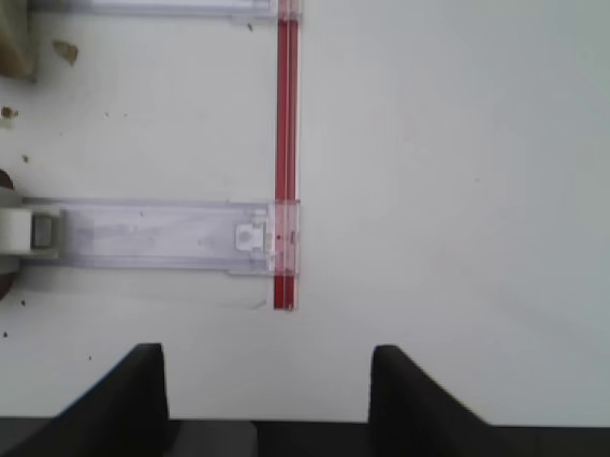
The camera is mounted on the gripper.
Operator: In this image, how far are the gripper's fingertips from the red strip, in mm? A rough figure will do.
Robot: 205mm
